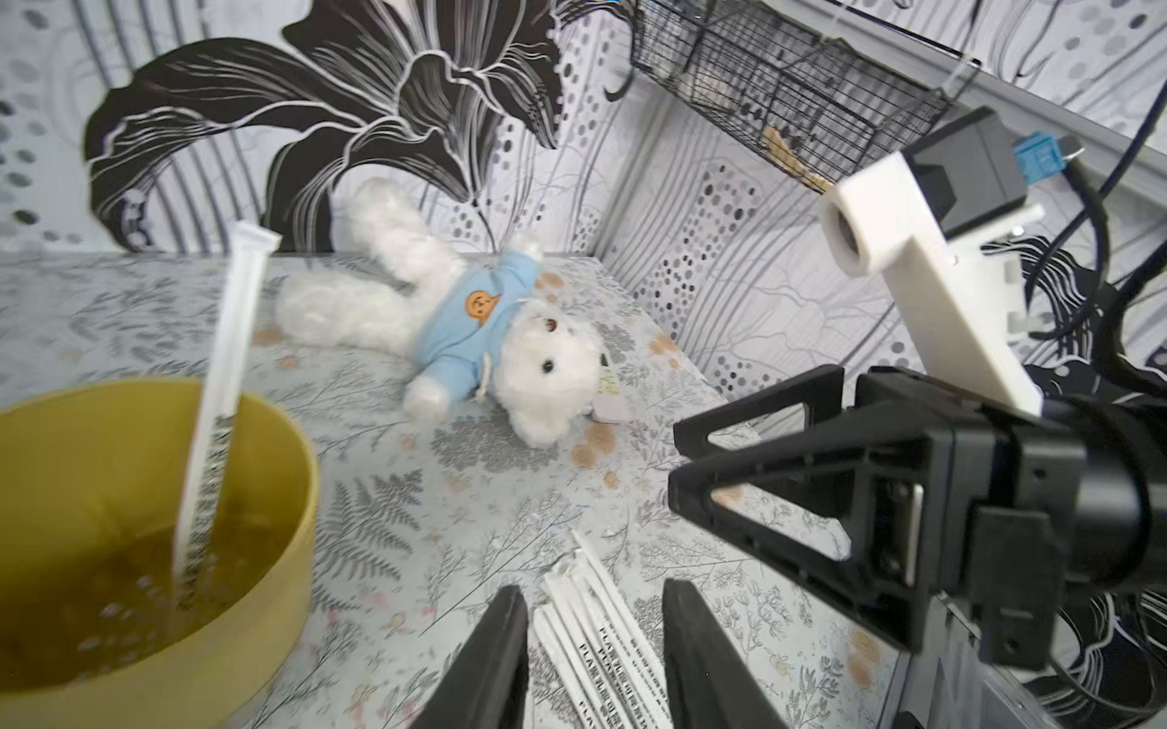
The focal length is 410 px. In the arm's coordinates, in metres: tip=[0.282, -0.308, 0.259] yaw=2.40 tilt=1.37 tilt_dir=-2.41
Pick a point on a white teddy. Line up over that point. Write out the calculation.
White teddy: pixel (480, 340)
Where the gripper would land: below the image
Offset right in the image ≈ -0.039 m
Offset up in the image ≈ 0.287 m
Image right, in the arm's axes = (cos(yaw), sin(yaw)) = (cos(2.40), sin(2.40)) = (-0.737, 0.675)
Image up, in the arm's axes = (-sin(yaw), cos(yaw)) = (-0.675, -0.737)
Move = offset right · image right + offset up · image up = -0.039 · (-0.737, 0.675) + 0.287 · (-0.675, -0.737) = (-0.165, -0.238) m
Target = tip + move = (0.282, -0.308) + (-0.165, -0.238) = (0.117, -0.546) m
Length of the move = √((-0.165)² + (-0.238)²) = 0.290 m
Lined up already (within 0.02 m)? 0.290 ≥ 0.02, so no
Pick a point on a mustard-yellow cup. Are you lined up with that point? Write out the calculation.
Mustard-yellow cup: pixel (277, 441)
Where the gripper would land: below the image
Offset right in the image ≈ -0.116 m
Offset up in the image ≈ 0.092 m
Image right, in the arm's axes = (cos(yaw), sin(yaw)) = (cos(2.40), sin(2.40)) = (-0.737, 0.675)
Image up, in the arm's axes = (-sin(yaw), cos(yaw)) = (-0.675, -0.737)
Move = offset right · image right + offset up · image up = -0.116 · (-0.737, 0.675) + 0.092 · (-0.675, -0.737) = (0.023, -0.146) m
Target = tip + move = (0.282, -0.308) + (0.023, -0.146) = (0.305, -0.454) m
Length of the move = √(0.023² + (-0.146)²) = 0.148 m
Lined up (within 0.02 m)? 0.148 ≥ 0.02, so no
